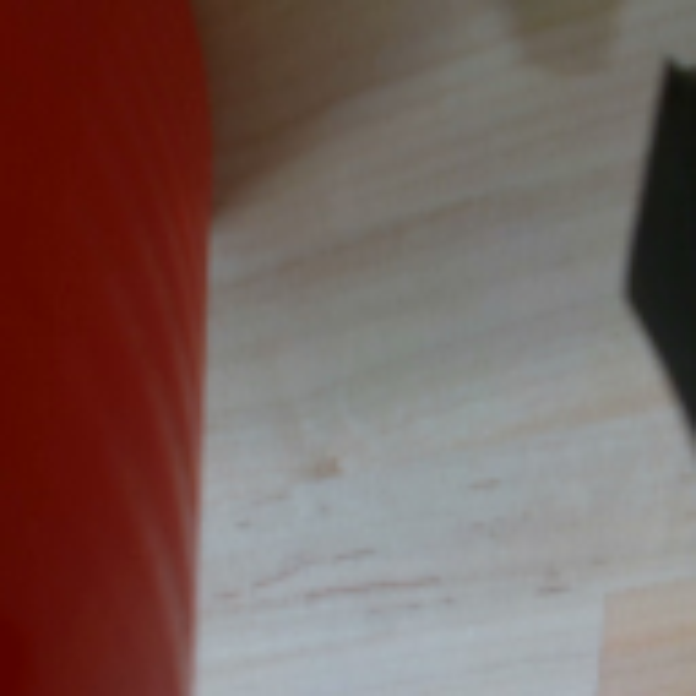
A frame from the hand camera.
### Quick check: how far is the point at (x=470, y=182) from the point at (x=595, y=530) in inches?
Straight line: 2.4 in.

### depth from camera for the point at (x=486, y=638)
Use inches.
Around 5.4 in.

### Determine whether the point at (x=595, y=530) is located at a distance greater than 2.5 in from the camera.
yep

### hey which is further back, the point at (x=307, y=573) or the point at (x=519, y=372)
Farther: the point at (x=307, y=573)

